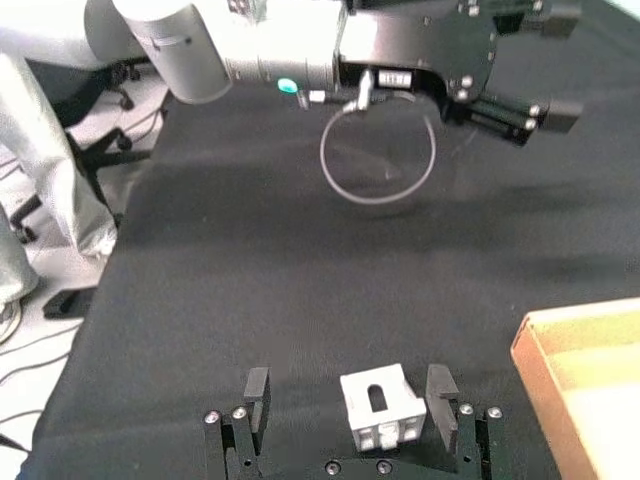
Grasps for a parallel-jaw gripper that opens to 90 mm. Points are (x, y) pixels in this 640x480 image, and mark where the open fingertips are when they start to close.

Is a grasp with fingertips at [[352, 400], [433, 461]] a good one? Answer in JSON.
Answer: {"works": true}

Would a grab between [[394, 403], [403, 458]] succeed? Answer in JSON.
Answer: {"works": true}

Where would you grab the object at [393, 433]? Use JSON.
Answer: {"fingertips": [[377, 404], [395, 465]]}

